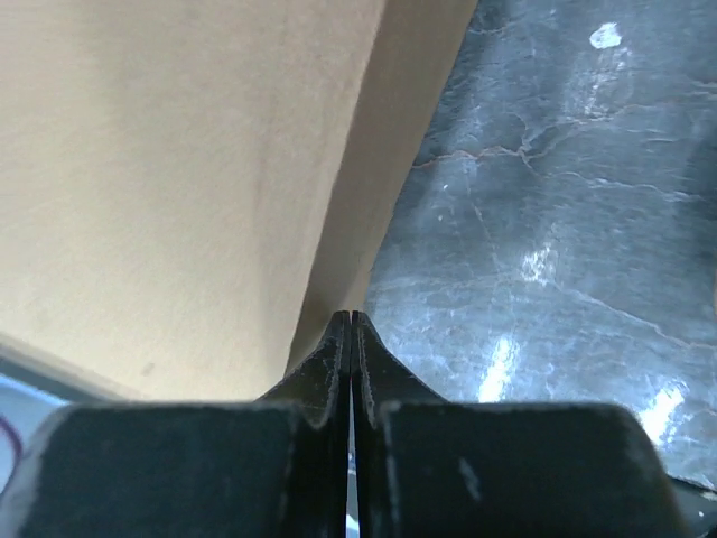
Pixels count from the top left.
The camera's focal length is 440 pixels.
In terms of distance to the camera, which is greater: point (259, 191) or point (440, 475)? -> point (259, 191)
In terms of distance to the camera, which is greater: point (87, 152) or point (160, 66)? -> point (87, 152)
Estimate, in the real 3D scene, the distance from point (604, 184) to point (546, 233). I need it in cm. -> 2.3 cm
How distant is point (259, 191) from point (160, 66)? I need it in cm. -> 5.5 cm
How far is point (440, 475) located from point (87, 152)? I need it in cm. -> 19.9 cm
